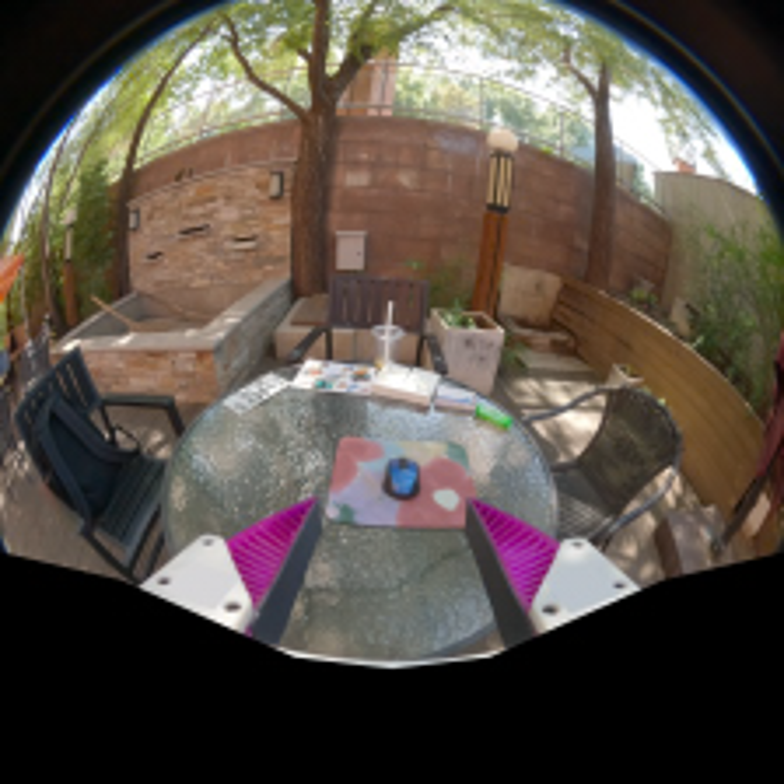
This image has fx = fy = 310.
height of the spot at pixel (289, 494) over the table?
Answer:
Approx. 0.0 centimeters.
